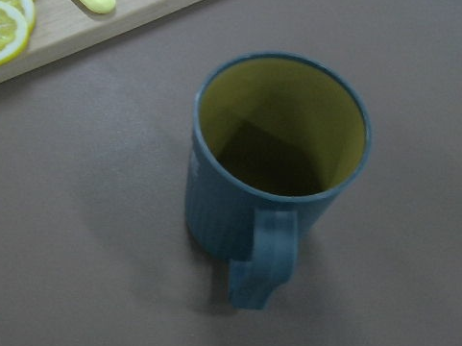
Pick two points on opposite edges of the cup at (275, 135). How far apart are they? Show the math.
Real size: about 11.7 cm
Opposite edges: (202, 247), (322, 66)
Size in pixels = sqrt((322 - 202)^2 + (247 - 66)^2) = 217 px
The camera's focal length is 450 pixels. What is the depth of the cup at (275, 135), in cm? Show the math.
Depth = focal length * real size / size in pixels = 450 * 11.7 / 217 = 24.3 cm
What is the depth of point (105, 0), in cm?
32.6
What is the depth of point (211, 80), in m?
0.204
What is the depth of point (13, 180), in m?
0.271
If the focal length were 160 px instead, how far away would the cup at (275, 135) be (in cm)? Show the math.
Depth = focal length * real size / size in pixels = 160 * 11.7 / 217 = 8.6 cm
